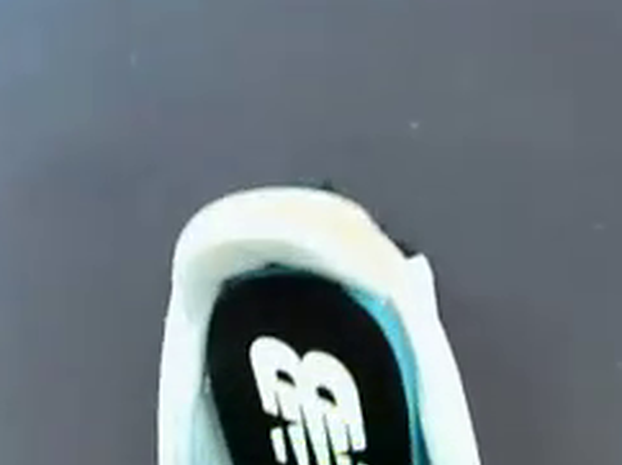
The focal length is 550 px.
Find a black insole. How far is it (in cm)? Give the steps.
Position in the image: (302, 360)
Edge pixels: (212, 393), (404, 393)
Apparent span = 404 - 212 = 192 px
True span ≈ 5.4 cm
Distance from the camera = focal length × true span / apparent span = 550 × 5.4 / 192 = 15.5 cm
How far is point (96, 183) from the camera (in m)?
0.264
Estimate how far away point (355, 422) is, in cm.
15.0
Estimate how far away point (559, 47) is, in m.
0.249
